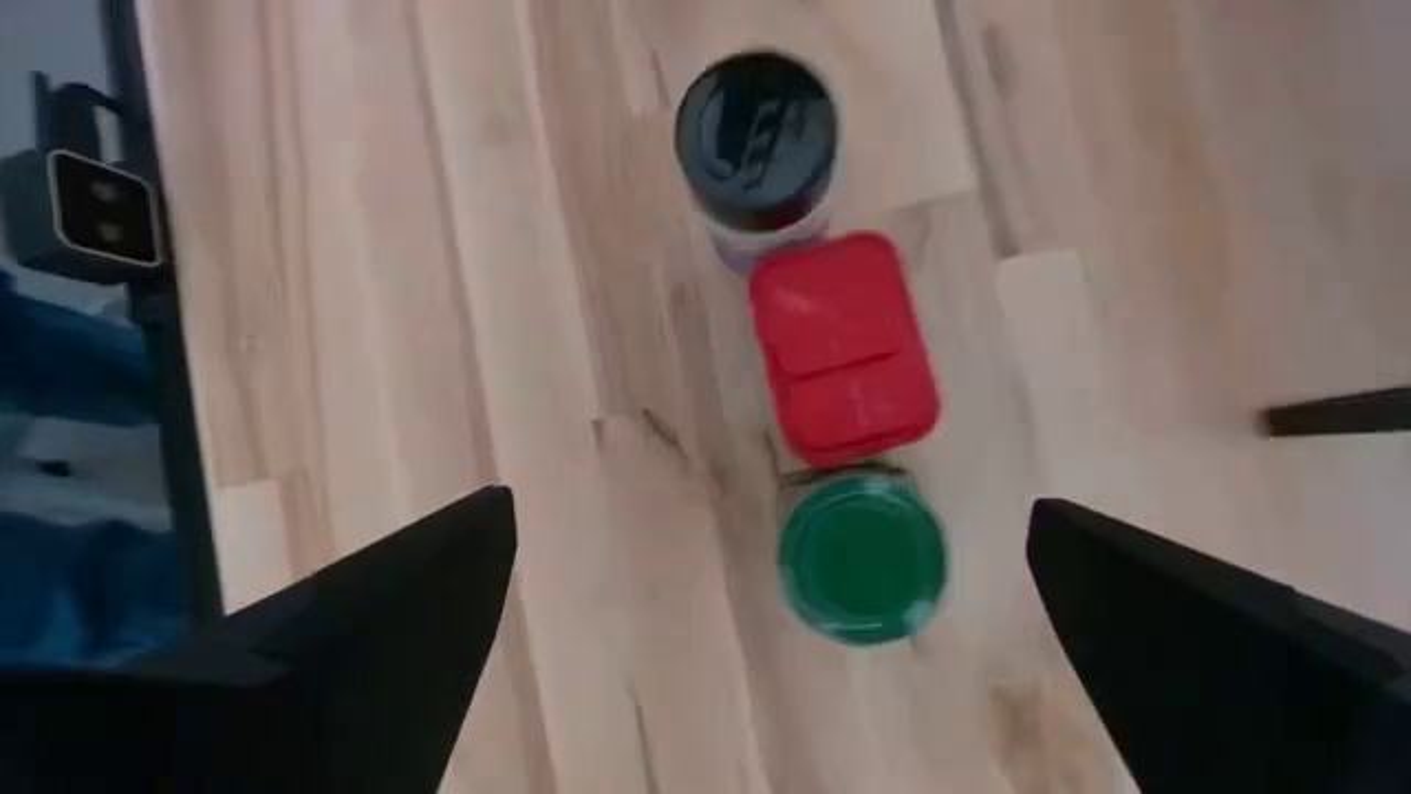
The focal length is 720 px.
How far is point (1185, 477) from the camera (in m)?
0.274
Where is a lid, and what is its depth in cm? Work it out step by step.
Location: (757, 120)
Endpoints: (756, 54), (756, 230)
Apparent size = 230 - 54 = 176 px
Actual size ~ 4.6 cm
Distance = focal length * actual size / apparent size = 720 * 4.6 / 176 = 18.8 cm
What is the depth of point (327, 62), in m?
0.332
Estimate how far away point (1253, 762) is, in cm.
6.9
